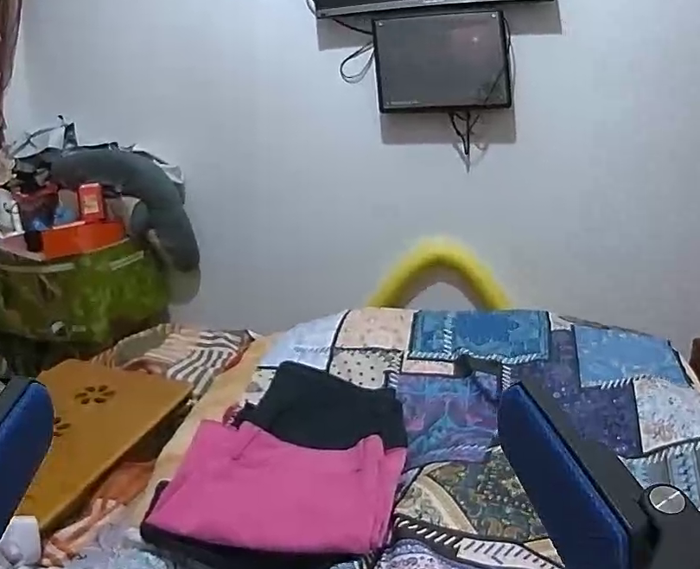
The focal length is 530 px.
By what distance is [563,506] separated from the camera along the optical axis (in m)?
0.097

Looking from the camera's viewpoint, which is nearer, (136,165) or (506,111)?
(506,111)

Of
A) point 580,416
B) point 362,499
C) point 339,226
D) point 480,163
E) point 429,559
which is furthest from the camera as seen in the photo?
point 339,226

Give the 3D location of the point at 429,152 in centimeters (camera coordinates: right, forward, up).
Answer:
(24.9, 160.0, 39.9)

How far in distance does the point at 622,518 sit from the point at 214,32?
1.875m

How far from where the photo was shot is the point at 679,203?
144.1cm

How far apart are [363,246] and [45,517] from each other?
1.319 metres

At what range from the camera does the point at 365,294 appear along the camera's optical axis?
1.793 metres

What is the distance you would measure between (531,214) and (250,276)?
0.981 metres

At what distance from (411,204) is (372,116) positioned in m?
0.302

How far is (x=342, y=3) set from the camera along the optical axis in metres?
1.450

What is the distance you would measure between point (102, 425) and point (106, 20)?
163.5 centimetres

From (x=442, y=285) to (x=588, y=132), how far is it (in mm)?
666

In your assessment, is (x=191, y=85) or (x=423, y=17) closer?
(x=423, y=17)

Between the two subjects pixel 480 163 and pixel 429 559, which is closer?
pixel 429 559

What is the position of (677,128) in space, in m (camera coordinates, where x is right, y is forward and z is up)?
(1.030, 1.374, 0.444)

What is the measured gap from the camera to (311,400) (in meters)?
0.698

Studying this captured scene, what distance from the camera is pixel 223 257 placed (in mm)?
1882

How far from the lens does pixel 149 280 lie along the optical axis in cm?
181.1

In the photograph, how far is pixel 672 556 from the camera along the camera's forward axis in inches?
2.59

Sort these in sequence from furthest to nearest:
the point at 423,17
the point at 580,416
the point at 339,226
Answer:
the point at 339,226, the point at 423,17, the point at 580,416

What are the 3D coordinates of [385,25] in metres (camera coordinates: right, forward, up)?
(0.121, 1.442, 0.753)

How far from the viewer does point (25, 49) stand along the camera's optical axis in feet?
6.073
